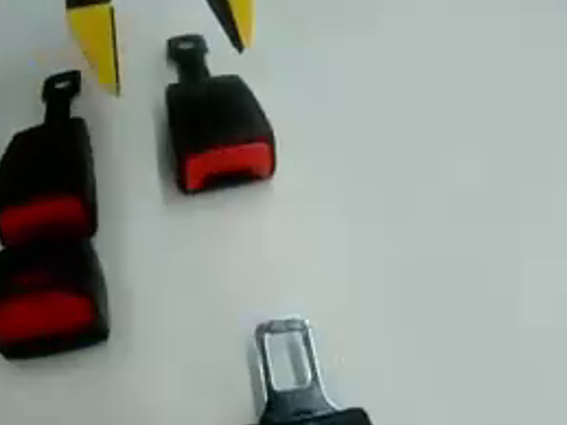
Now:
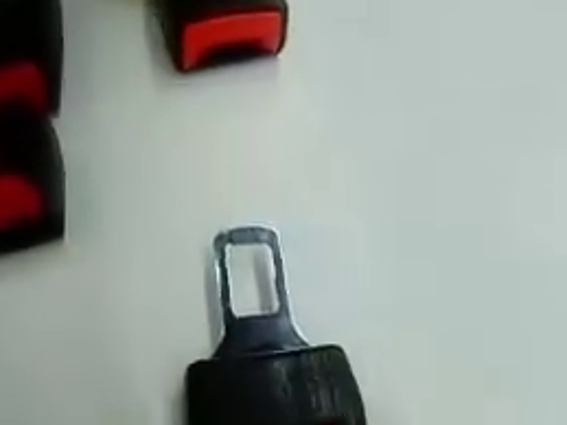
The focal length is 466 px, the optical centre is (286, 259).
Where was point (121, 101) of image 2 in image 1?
[149, 220]
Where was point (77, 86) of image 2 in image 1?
[109, 208]
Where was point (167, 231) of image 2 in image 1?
[198, 329]
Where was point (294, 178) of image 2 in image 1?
[301, 276]
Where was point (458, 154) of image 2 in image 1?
[444, 237]
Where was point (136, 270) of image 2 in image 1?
[174, 363]
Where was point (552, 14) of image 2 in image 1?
[525, 86]
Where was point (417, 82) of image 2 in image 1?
[402, 177]
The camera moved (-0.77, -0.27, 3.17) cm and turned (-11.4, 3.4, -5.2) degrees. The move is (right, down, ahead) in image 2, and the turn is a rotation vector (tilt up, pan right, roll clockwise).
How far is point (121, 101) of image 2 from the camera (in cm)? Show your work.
Match in image 1: (149, 220)
Lens distortion: too large to triangulate
Estimated depth: about 18.7 cm
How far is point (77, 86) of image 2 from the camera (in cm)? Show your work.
Match in image 1: (109, 208)
Lens distortion: too large to triangulate
Estimated depth: about 18.6 cm
